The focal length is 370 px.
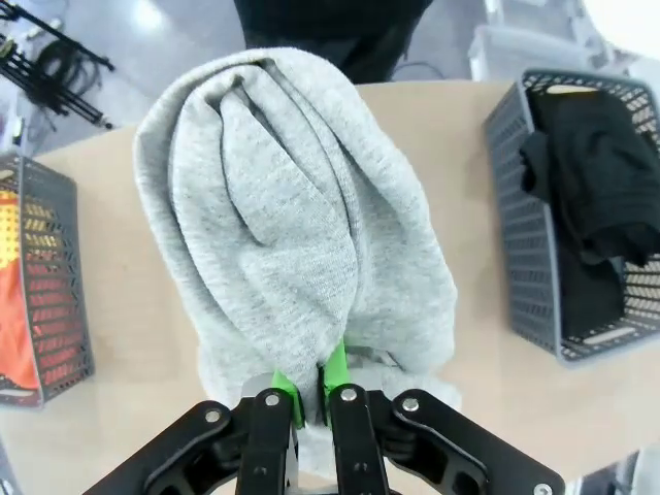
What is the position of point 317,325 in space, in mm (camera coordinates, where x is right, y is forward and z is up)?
(-4, 122, -22)

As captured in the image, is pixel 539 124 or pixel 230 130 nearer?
pixel 230 130

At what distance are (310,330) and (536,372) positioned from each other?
0.431 meters

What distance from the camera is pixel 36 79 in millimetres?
1249

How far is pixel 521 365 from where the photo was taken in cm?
42.5

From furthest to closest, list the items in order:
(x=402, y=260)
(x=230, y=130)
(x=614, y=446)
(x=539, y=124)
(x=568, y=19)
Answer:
(x=568, y=19), (x=614, y=446), (x=539, y=124), (x=402, y=260), (x=230, y=130)

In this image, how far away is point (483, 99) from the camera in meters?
0.430

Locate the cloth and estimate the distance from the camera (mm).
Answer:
(290, 249), 118 mm

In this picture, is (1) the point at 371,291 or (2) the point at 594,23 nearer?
(1) the point at 371,291

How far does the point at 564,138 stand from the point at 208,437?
0.356m

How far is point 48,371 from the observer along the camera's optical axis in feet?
1.070

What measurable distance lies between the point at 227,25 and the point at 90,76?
681 millimetres

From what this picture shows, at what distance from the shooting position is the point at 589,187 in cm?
27.7

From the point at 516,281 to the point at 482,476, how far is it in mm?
372

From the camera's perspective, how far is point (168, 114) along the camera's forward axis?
10.9 centimetres

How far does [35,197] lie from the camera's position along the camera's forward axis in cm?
33.8

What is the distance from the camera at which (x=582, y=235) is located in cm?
29.8

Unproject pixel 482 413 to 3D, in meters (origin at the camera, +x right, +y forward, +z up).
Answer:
(0.194, 0.425, -0.199)
